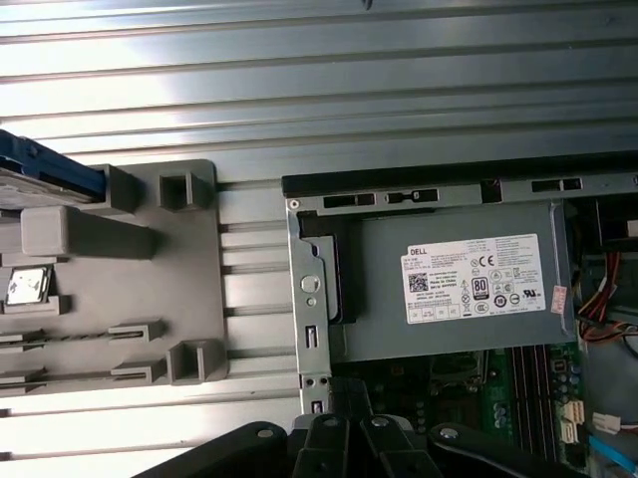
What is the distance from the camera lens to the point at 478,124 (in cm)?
38.1

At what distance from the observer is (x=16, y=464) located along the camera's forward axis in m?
0.365

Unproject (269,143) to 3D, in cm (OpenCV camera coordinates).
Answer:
(-4.8, -9.7, 37.9)

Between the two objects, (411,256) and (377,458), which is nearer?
(377,458)

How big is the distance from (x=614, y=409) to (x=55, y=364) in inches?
20.65

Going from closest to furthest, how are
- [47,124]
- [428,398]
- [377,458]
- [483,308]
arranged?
[377,458], [483,308], [428,398], [47,124]

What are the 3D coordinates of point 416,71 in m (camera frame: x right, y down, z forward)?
(0.095, -0.170, 0.383)

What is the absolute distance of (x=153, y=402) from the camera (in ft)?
1.210

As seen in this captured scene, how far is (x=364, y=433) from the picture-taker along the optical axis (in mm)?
109

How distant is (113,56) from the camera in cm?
38.1

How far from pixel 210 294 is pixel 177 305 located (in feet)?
0.105

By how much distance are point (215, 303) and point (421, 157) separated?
23.9cm

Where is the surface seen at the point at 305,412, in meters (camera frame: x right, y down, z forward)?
(-0.007, 0.085, 0.198)

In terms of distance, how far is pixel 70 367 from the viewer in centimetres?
36.3

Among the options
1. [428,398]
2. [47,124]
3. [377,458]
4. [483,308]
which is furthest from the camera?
[47,124]

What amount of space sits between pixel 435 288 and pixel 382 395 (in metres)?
0.172

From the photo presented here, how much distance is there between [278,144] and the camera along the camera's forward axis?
37.9cm

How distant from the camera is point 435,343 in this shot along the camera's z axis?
0.215 m

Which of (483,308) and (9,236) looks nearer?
(483,308)

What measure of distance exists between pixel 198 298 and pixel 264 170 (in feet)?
0.444

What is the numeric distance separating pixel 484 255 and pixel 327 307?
9.3 centimetres

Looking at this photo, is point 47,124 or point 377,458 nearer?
point 377,458

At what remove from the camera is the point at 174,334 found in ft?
1.196
